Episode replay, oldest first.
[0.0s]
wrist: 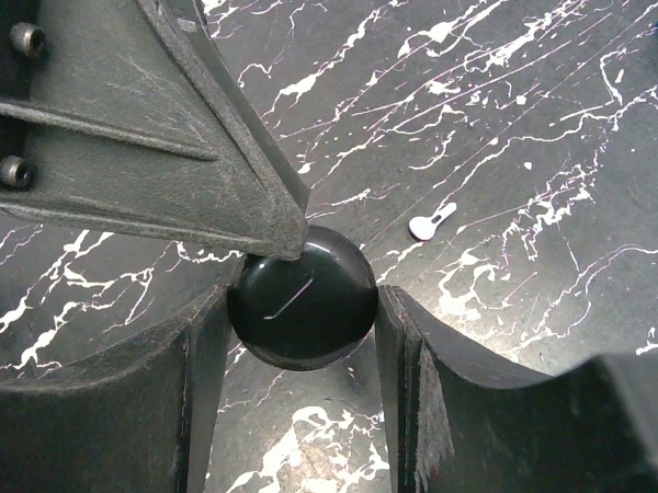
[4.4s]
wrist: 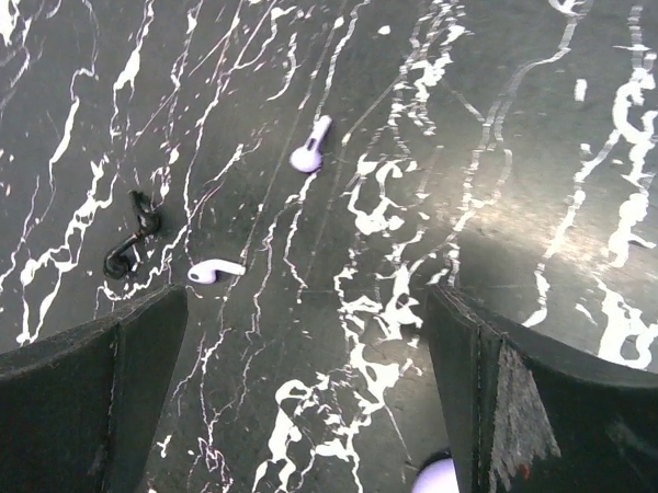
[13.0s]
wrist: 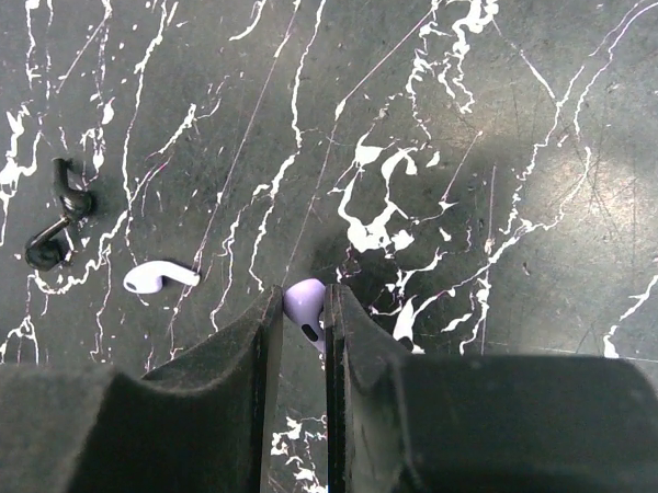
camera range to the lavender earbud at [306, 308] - 14.4 cm
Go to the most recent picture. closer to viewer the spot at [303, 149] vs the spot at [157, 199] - the spot at [303, 149]
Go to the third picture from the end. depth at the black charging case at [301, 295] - 13.3 cm
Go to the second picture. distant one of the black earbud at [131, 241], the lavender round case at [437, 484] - the black earbud
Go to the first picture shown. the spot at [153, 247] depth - 30.3 cm
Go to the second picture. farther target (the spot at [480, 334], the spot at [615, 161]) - the spot at [615, 161]
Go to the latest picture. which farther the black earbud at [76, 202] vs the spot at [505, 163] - the black earbud at [76, 202]
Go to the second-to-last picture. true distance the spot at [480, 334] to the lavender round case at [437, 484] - 14.5 cm
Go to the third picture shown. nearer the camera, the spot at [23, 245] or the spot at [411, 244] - the spot at [411, 244]
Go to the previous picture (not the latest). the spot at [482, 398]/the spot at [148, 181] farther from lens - the spot at [148, 181]
